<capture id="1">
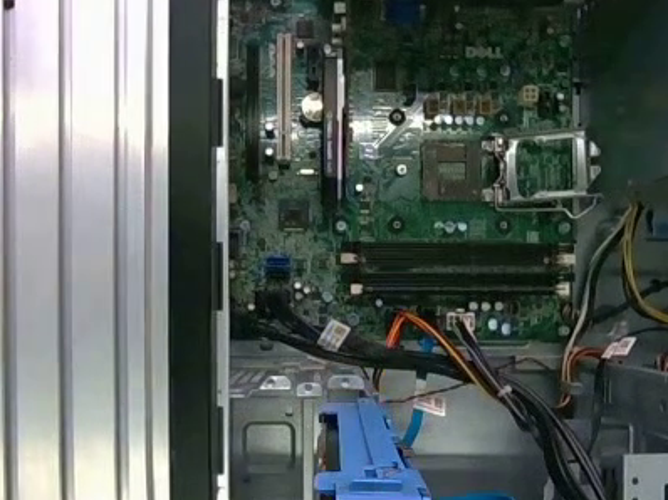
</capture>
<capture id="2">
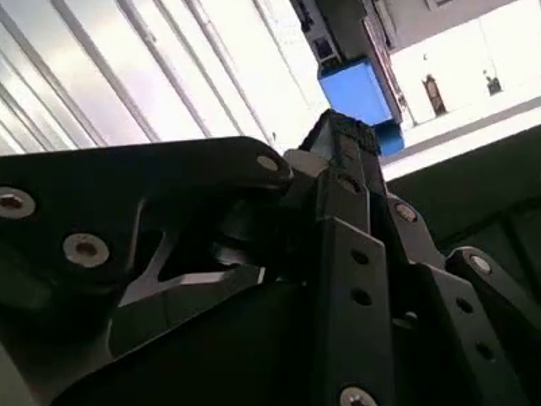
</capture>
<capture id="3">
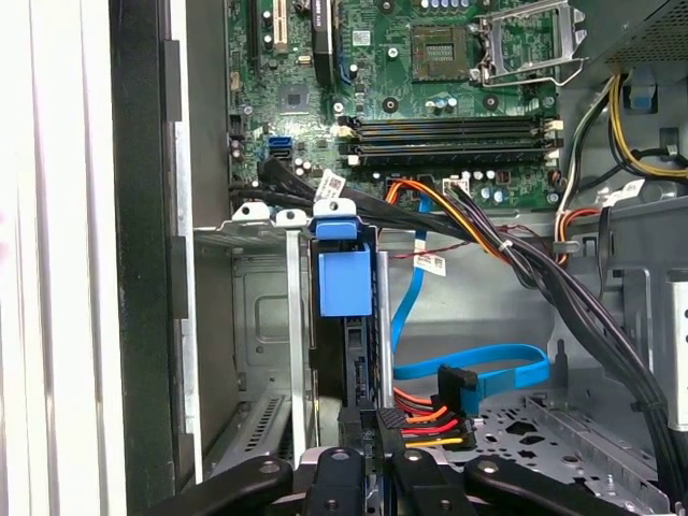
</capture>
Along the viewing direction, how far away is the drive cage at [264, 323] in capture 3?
About 32.6 cm.

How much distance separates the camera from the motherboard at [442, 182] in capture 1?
About 47.1 cm.

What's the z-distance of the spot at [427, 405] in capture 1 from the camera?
About 41.3 cm.

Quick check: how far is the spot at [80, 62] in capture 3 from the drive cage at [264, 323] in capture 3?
About 25.4 cm.

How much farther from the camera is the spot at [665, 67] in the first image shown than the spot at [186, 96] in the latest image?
20.7 cm.

